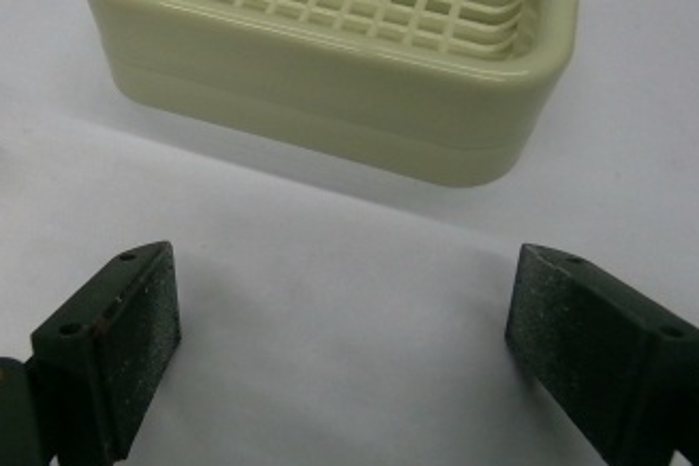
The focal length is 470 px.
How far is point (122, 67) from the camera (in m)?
0.125
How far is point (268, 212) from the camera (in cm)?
11.8
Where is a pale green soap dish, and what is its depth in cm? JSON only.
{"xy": [400, 84], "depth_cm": 10.1}
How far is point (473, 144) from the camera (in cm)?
10.9
